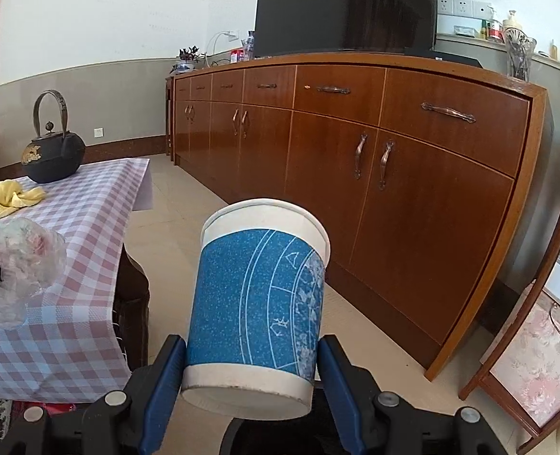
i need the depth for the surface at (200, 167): The distance between the camera and the surface at (200, 167) comes out to 6.1 feet.
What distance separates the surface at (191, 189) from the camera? The camera sees the surface at (191, 189) at a depth of 5.8 feet.
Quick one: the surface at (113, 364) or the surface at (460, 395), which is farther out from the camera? Of the pair the surface at (460, 395) and the surface at (113, 364), the one farther out is the surface at (460, 395).
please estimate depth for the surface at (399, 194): Along the camera's viewing axis, the surface at (399, 194) is 2.3 feet out.
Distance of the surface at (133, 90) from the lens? In camera coordinates, the surface at (133, 90) has a depth of 7.4 feet.
